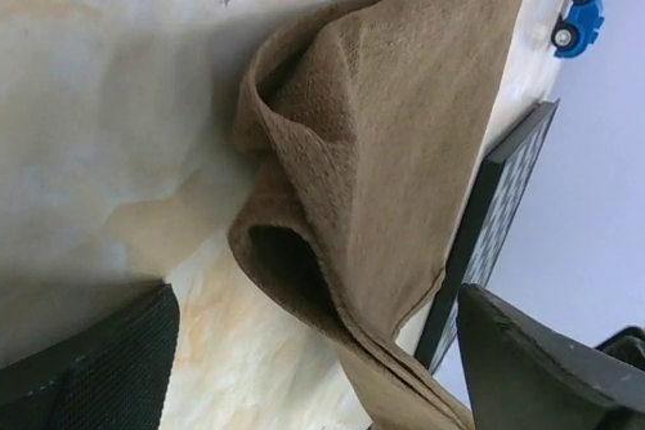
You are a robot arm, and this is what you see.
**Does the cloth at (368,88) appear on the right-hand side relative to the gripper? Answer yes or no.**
Yes

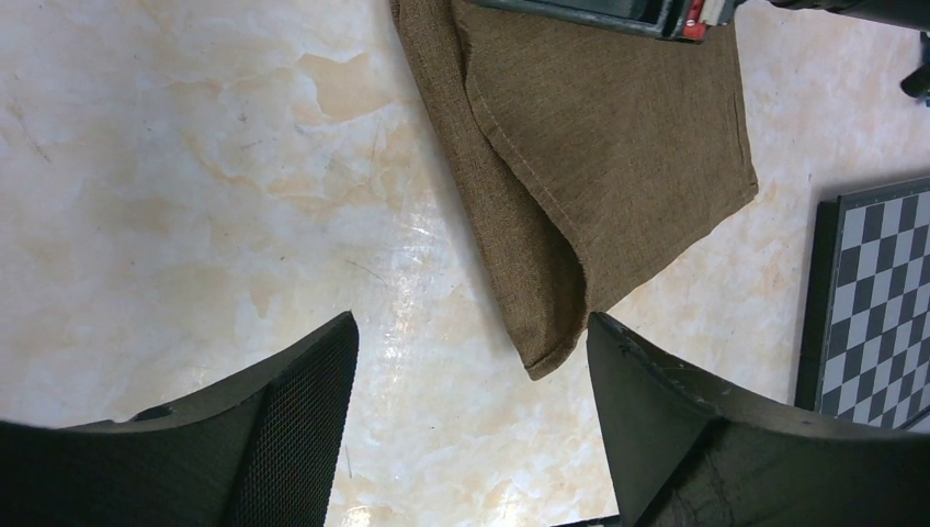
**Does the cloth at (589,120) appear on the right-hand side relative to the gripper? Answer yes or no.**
Yes

